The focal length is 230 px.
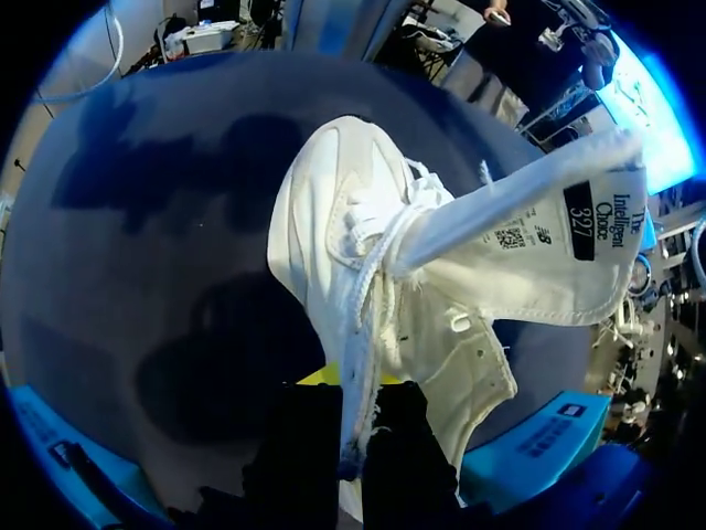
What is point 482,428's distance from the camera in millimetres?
234

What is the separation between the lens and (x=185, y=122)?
7.76 inches

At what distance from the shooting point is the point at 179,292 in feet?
0.570

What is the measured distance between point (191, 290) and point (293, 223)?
133 millimetres

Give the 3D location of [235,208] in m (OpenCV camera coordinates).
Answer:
(-0.113, -0.061, 0.202)

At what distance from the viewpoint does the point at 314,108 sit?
0.249m

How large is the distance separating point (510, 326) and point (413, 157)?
0.272 metres

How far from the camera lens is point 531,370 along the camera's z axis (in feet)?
0.909

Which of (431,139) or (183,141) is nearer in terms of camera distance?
(183,141)

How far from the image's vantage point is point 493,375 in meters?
0.084

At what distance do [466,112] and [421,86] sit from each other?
104 mm

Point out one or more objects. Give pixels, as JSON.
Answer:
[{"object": "shoe", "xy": [331, 222]}]

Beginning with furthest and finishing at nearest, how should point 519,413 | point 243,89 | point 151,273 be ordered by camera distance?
point 519,413 > point 243,89 > point 151,273

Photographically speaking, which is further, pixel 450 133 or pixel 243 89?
pixel 450 133

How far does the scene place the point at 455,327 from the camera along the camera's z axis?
0.099 m

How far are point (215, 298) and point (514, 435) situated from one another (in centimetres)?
44.2

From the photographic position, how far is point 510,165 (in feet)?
1.165

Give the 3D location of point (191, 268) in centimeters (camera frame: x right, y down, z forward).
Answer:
(-14.9, -0.2, 18.1)
